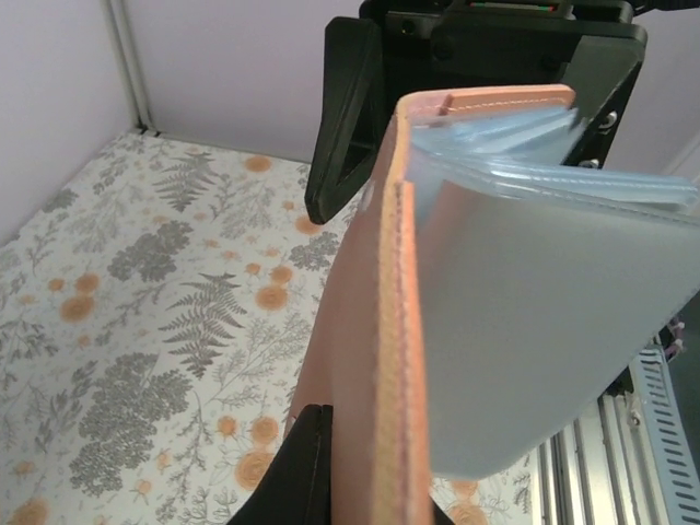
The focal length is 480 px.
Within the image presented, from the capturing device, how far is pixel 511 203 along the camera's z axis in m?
0.076

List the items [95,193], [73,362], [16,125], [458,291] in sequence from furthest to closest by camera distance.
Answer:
[95,193]
[16,125]
[73,362]
[458,291]

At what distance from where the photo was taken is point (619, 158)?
0.780 m

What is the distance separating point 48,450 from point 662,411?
0.645 metres

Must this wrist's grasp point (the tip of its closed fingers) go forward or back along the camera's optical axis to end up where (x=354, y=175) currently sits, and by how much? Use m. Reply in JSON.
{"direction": "forward", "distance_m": 0.094}

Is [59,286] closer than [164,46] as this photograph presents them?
Yes

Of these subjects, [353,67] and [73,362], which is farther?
[73,362]

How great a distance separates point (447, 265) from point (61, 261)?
2.191 feet

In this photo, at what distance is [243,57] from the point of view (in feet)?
2.550

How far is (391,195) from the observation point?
0.074m

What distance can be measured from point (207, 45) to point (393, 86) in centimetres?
68.7

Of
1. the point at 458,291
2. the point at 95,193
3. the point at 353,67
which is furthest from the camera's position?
the point at 95,193

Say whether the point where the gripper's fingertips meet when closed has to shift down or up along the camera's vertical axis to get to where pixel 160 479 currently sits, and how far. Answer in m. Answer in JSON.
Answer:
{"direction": "down", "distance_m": 0.172}

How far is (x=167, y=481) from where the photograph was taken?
1.447 feet

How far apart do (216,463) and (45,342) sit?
25.5cm

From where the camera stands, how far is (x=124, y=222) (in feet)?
2.222

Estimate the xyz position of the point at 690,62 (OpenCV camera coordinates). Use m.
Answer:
(0.471, -0.276, 0.664)

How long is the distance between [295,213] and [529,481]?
0.461 metres

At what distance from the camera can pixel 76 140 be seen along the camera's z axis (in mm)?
737

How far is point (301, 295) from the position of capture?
1.997 ft

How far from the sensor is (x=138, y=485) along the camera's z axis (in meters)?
0.437

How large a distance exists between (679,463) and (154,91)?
938 millimetres

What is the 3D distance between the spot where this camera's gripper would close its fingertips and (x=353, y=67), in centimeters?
13.3

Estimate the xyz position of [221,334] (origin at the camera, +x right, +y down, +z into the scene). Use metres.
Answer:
(-0.153, 0.085, 0.559)

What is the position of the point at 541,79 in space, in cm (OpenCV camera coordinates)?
(6.9, -6.6, 17.1)

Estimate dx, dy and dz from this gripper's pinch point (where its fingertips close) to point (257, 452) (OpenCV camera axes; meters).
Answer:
(-0.091, 0.155, 0.372)

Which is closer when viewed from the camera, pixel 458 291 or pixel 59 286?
pixel 458 291
